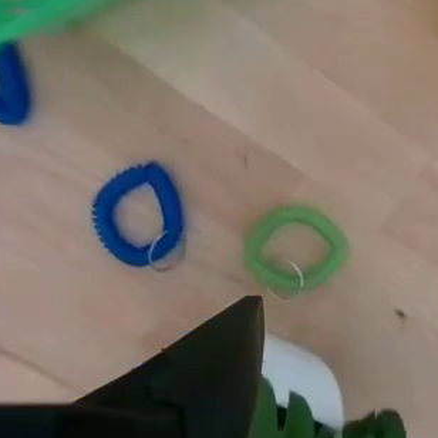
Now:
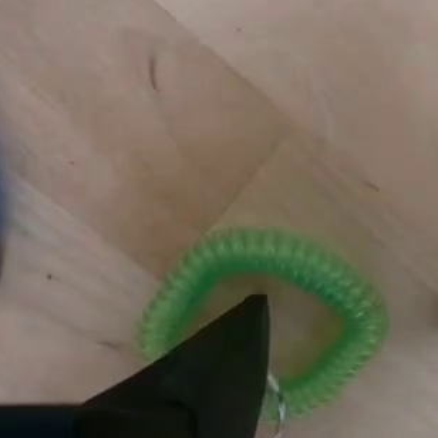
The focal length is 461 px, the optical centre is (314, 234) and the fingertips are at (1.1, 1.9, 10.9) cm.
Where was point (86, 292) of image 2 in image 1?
[220, 254]
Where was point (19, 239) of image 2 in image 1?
[194, 233]
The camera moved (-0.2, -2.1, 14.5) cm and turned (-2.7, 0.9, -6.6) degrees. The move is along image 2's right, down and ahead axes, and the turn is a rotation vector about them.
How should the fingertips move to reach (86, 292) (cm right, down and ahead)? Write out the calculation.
Same point in image 1: (220, 254)
Lens distortion: small
Without the rotation = (220, 254) rotated by (2.7, -0.9, 6.6) degrees = (212, 221)
Parallax in x = 212 - 86 = 126 px
Pixels from centre = 212 - 314 = -102 px
Depth = (focal length × move right - pixels from centre × move ahead) / parallax = (461 × (-0.2) - (-102) × 14.5) / 126 = (-92.2 - (-1479)) / 126 = 1386.8 / 126 = 11.0 cm
Right of the camera = (x - centre x) × depth / focal length = (86 - 314) × 11.0 / 461 = -5.4 cm
Down from the camera = (y - centre y) × depth / focal length = (292 - 234) × 11.0 / 461 = 1.4 cm
From the fingertips = (right, down, depth) - fingertips = (-5.4, 1.4, 11.0) - (1.1, 1.9, 10.9) = (-6.5, -0.5, 0.1) cm
Between the fingers? no
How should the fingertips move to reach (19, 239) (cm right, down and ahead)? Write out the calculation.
Same point in image 1: (194, 233)
Lens distortion: small
Without the rotation = (194, 233) rotated by (2.7, -0.9, 6.6) degrees = (188, 197)
Parallax in x = 188 - 19 = 169 px
Pixels from centre = 188 - 314 = -126 px
Depth = (focal length × move right - pixels from centre × move ahead) / parallax = (461 × (-0.2) - (-126) × 14.5) / 169 = (-92.2 - (-1827)) / 169 = 1734.8 / 169 = 10.3 cm
Right of the camera = (x - centre x) × depth / focal length = (19 - 314) × 10.3 / 461 = -6.6 cm
Down from the camera = (y - centre y) × depth / focal length = (239 - 234) × 10.3 / 461 = 0.1 cm
From the fingertips = (right, down, depth) - fingertips = (-6.6, 0.1, 10.3) - (1.1, 1.9, 10.9) = (-7.7, -1.8, -0.6) cm
Between the fingers? no
